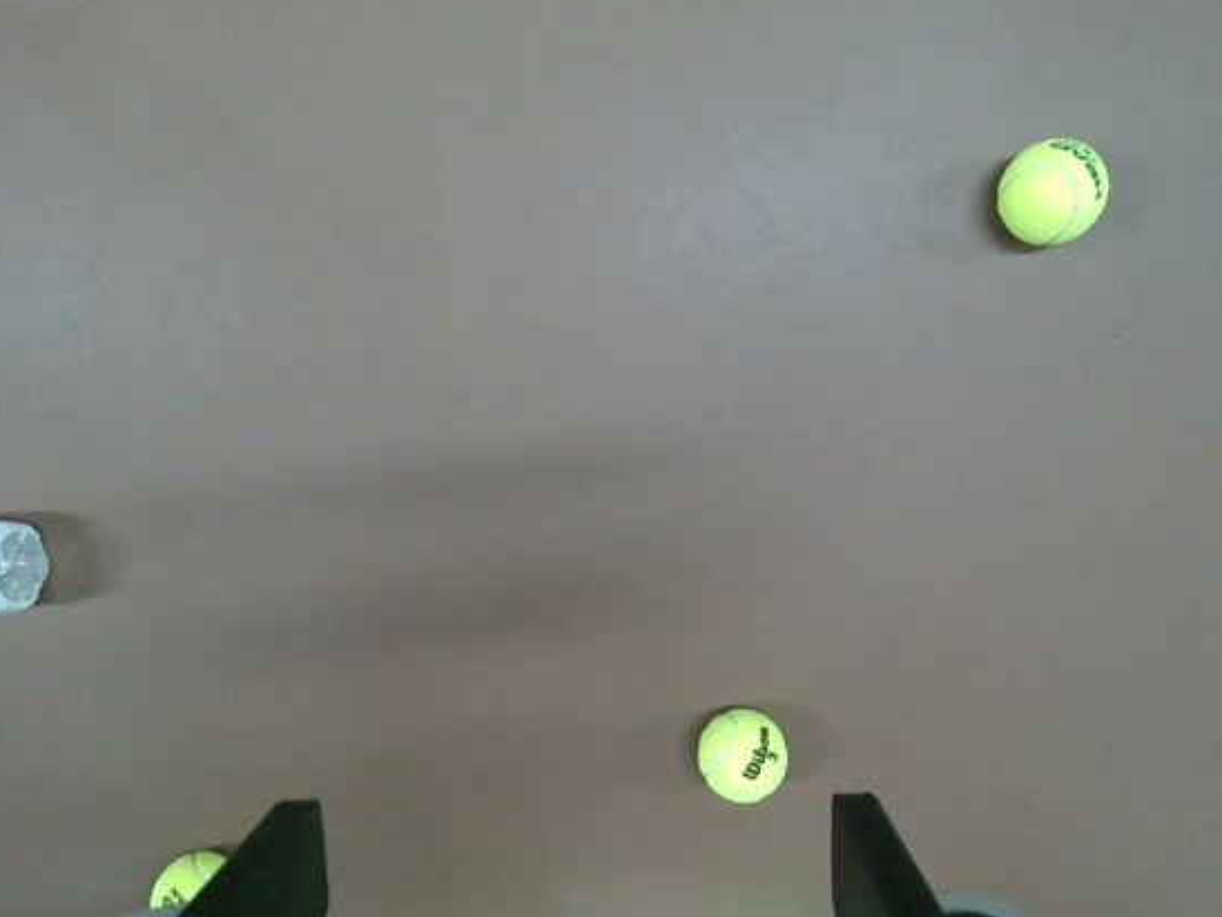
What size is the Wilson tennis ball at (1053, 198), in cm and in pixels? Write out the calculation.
Physical size ≈ 6.6 cm
Endpoints: (1053, 139), (1053, 244)
Size in pixels = 244 - 139 = 105 px
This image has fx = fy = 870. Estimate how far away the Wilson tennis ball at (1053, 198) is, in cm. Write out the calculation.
Depth = focal length · physical size / size in pixels = 870 · 6.6 / 105 = 54.7 cm
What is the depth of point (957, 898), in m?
0.720
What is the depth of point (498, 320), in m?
0.630
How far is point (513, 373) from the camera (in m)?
0.638
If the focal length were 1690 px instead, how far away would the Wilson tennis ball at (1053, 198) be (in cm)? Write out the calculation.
Depth = focal length · physical size / size in pixels = 1690 · 6.6 / 105 = 106.2 cm
